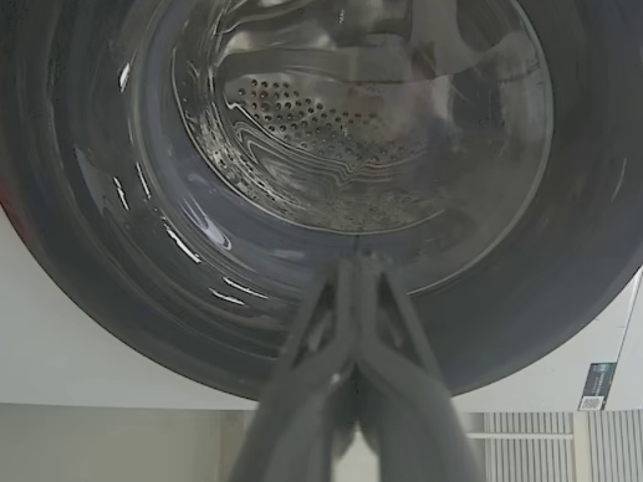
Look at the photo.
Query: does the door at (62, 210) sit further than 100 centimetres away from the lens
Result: No.
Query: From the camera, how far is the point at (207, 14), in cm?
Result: The depth is 45 centimetres.
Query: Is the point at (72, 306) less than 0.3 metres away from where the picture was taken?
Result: No.
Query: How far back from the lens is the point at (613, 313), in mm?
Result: Estimated at 523 millimetres.
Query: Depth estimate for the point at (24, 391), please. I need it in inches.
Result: Close to 26 inches.
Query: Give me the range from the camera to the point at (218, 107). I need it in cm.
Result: I'd say 51 centimetres.
